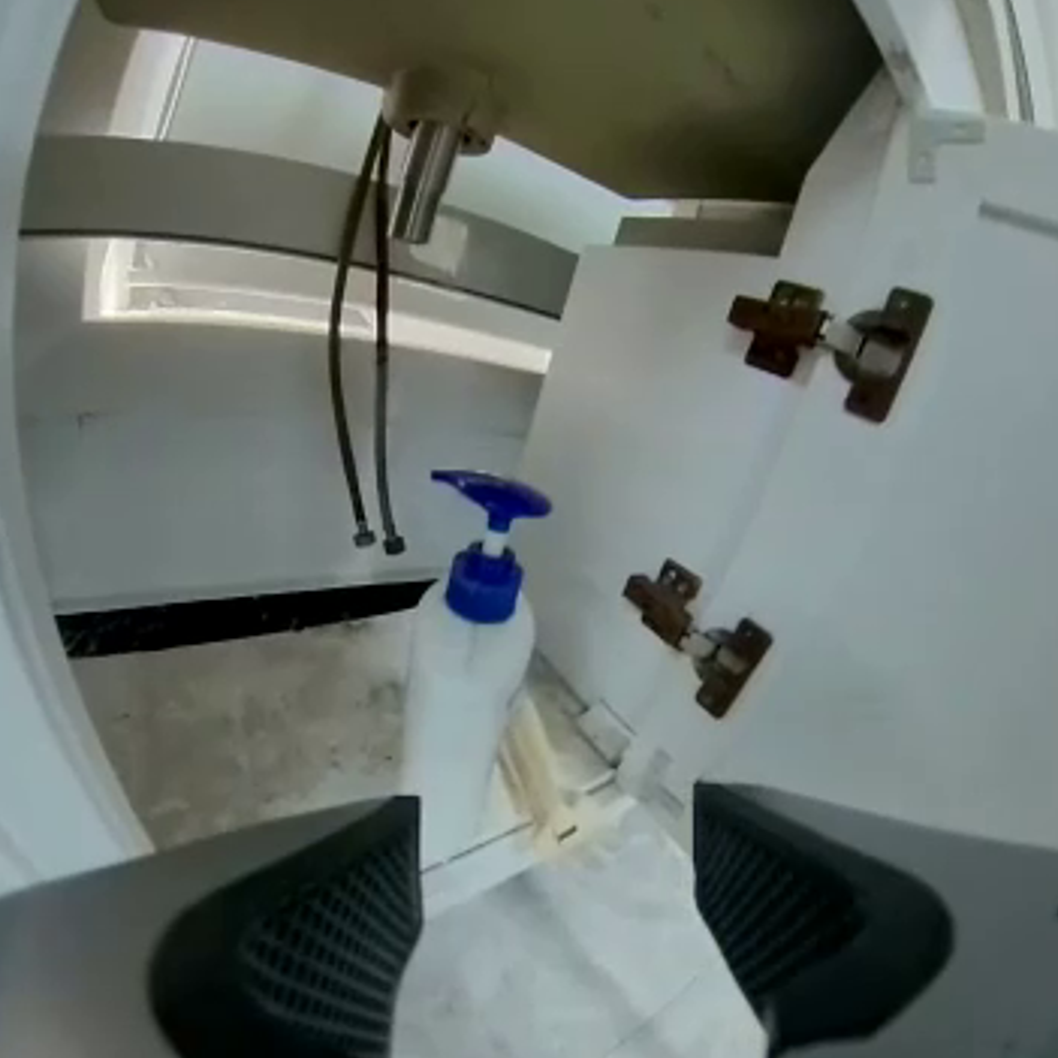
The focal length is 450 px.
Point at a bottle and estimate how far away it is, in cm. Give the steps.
Location: (474, 634)
Opposite edges: (411, 664), (521, 678)
Span in pixels = √((521 − 411)² + (678 − 664)²) = 111 px
Actual span ≈ 4.4 cm
Distance = focal length × actual span / span in pixels = 450 × 4.4 / 111 = 17.8 cm
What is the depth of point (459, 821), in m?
0.211
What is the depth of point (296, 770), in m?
0.236
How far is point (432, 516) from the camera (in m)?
0.610
